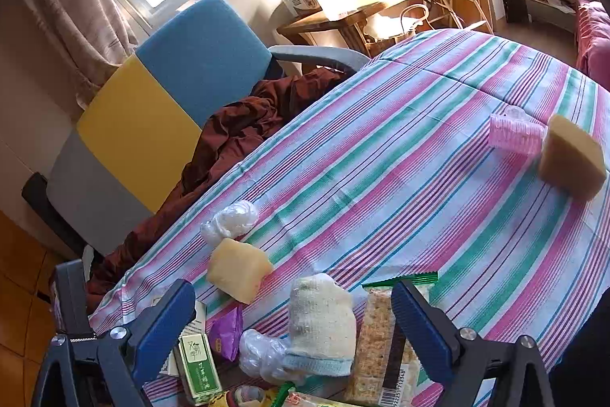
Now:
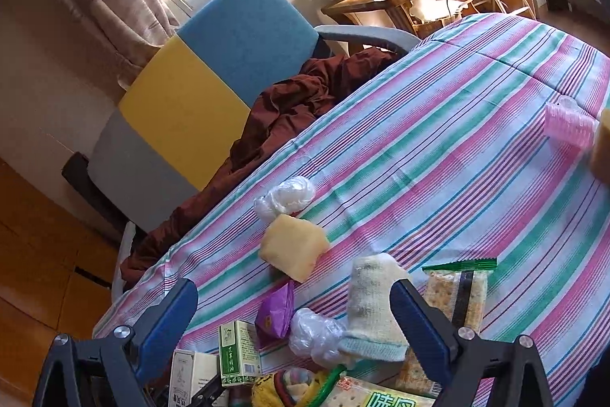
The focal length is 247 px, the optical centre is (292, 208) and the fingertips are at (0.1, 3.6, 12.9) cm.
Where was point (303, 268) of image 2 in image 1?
[249, 290]
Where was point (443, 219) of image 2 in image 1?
[383, 236]
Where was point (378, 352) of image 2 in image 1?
[320, 368]
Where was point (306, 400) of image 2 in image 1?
out of view
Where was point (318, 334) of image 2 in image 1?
[265, 354]
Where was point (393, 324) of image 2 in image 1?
[333, 340]
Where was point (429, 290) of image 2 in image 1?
[369, 306]
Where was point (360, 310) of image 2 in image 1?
[299, 329]
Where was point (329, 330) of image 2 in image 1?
[274, 349]
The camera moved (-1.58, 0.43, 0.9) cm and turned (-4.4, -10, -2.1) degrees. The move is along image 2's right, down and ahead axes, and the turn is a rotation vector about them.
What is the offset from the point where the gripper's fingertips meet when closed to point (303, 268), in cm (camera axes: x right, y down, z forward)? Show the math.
In image 1: (249, 290)
Lens distortion: too large to triangulate
Depth ≈ 23.3 cm
Right of the camera = (x − centre x) × depth / focal length = (303 − 292) × 23.3 / 247 = 1.0 cm
Down from the camera = (y − centre y) × depth / focal length = (268 − 208) × 23.3 / 247 = 5.7 cm
From the fingertips = (right, down, depth) − fingertips = (1.0, 5.7, 23.3) − (0.1, 3.6, 12.9) = (0.9, 2.1, 10.4) cm
Would the fingertips close on that exact spot? no
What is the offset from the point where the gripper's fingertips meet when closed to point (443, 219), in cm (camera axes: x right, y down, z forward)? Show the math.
In image 1: (383, 236)
Lens distortion: too large to triangulate
Depth ≈ 19.0 cm
Right of the camera ≈ 13.5 cm
Down from the camera ≈ 0.9 cm
From the fingertips = (right, down, depth) − fingertips = (13.5, 0.9, 19.0) − (0.1, 3.6, 12.9) = (13.4, -2.7, 6.1) cm
Would the fingertips close on that exact spot? no
